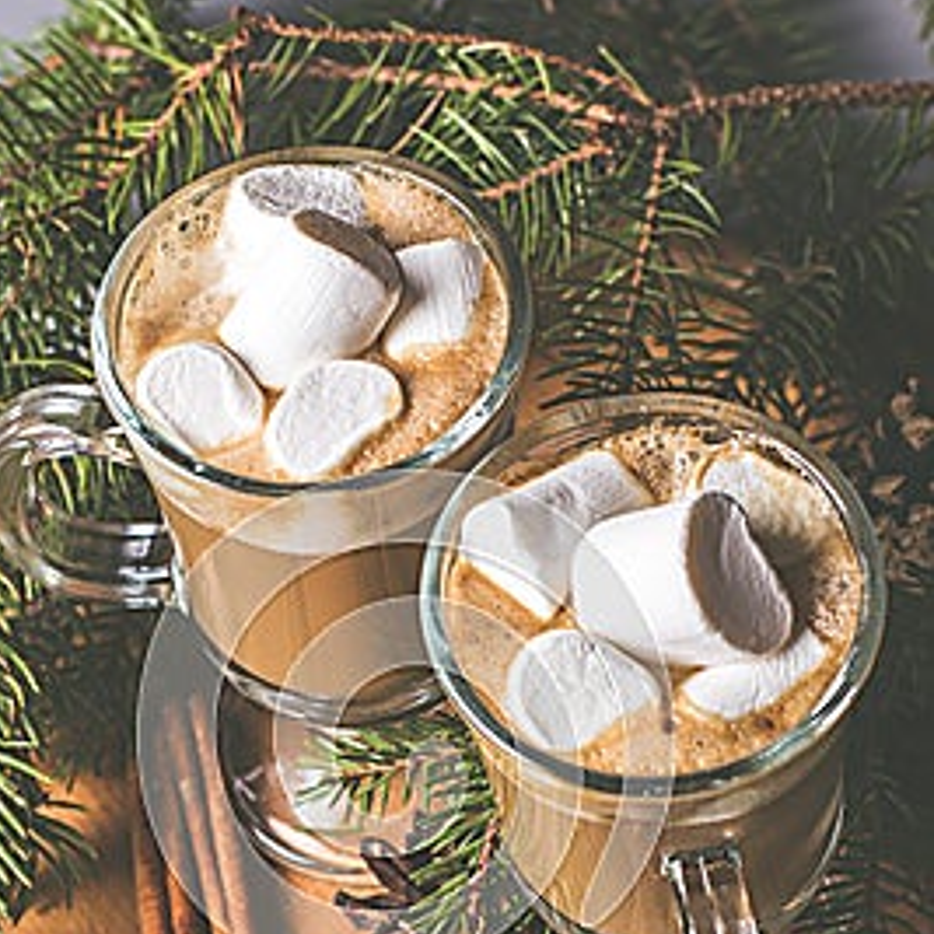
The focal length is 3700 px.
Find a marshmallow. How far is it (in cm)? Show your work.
Position in the image: (680, 585)
Endpoints: (575, 564), (792, 610)
Size in the image = √((792 − 575)² + (610 − 564)²) = 222 px
Physical size ≈ 3.9 cm
Depth = focal length × physical size / size in the image = 3700 × 3.9 / 222 = 65.0 cm
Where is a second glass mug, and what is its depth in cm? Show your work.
Position in the image: (260, 533)
Endpoints: (218, 169), (309, 869)
Size in the image = √((309 − 218)² + (869 − 169)²) = 706 px
Physical size ≈ 13.5 cm
Depth = focal length × physical size / size in the image = 3700 × 13.5 / 706 = 70.8 cm
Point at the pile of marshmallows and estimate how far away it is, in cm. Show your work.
Position in the image: (648, 592)
Endpoints: (515, 603), (827, 529)
Size in the image = √((827 − 515)² + (603 − 529)²) = 321 px
Physical size ≈ 5.6 cm
Depth = focal length × physical size / size in the image = 3700 × 5.6 / 321 = 64.5 cm
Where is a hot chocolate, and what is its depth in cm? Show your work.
Position in the image: (309, 397)
Endpoints: (288, 683), (337, 152)
Size in the image = √((337 − 288)² + (683 − 152)²) = 533 px
Physical size ≈ 9.9 cm
Depth = focal length × physical size / size in the image = 3700 × 9.9 / 533 = 68.7 cm
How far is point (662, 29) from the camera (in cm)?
85.9
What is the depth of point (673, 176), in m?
0.75
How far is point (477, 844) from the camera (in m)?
0.71
